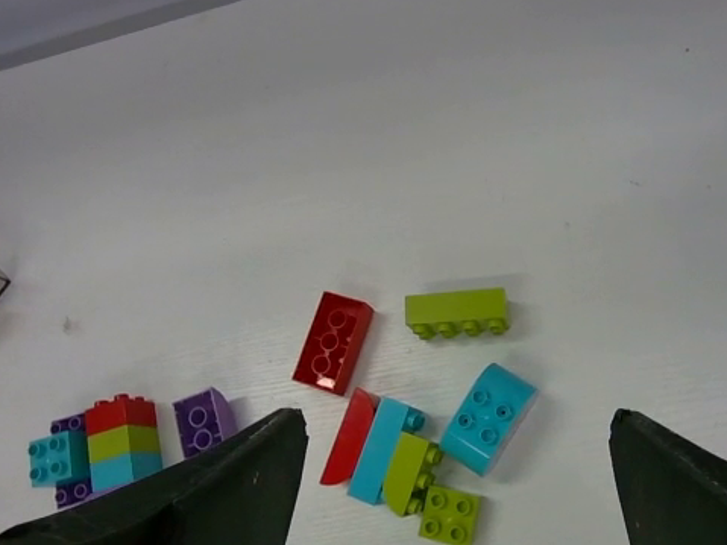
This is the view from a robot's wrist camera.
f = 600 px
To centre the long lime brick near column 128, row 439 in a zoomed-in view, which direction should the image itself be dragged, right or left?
right
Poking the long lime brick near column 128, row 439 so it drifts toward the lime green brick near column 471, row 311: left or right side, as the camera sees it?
left
